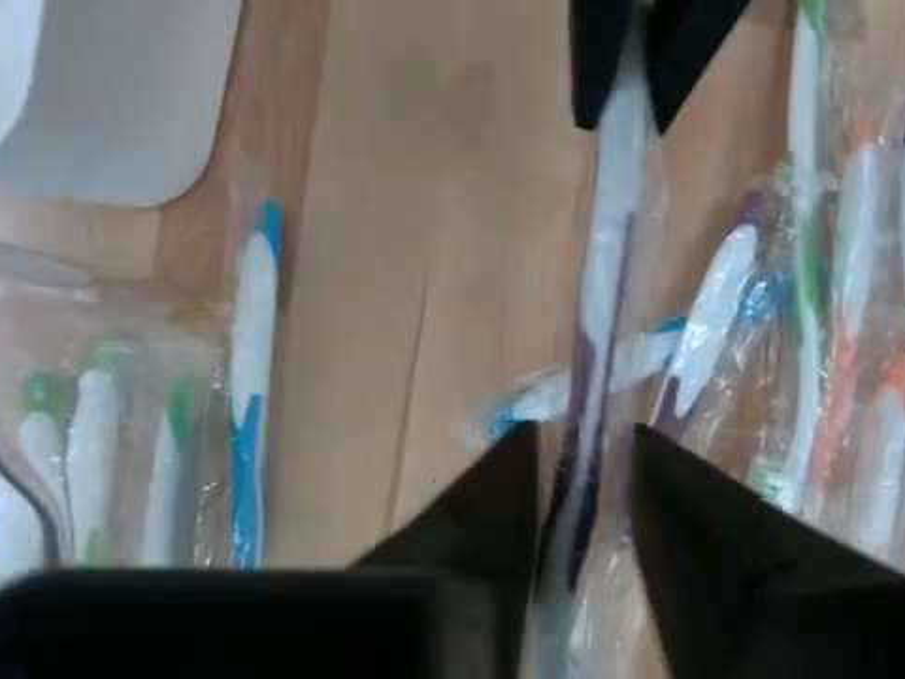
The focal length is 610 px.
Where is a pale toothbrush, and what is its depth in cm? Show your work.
Position in the image: (93, 451)
Edges: (68, 451), (115, 454)
Size in the image = √((115 - 68)² + (454 - 451)²) = 47 px
Physical size ≈ 1.5 cm
Distance from the camera = focal length × physical size / size in the image = 610 × 1.5 / 47 = 19.5 cm
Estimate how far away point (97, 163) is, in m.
0.148
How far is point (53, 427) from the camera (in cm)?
19.2
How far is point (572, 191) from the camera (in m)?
0.197
